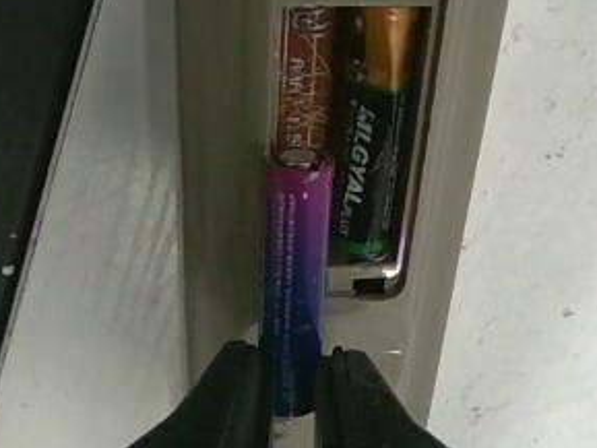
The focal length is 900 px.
- Where along the depth axis is point (405,308), counting from the camera?
- 6.1 in.
- How far does point (424,89) lie from the point of view of this shot?
- 5.3 in.
- Check if point (385,178) is closer to camera than point (135,259).
- Yes.
- I'd like the distance from the camera to point (279,446).
- 6.2 in.
- How far away from the viewer does point (401,358) sit?
- 6.4 in.
- Distance of point (89,203) from the lens?
- 6.3 in.
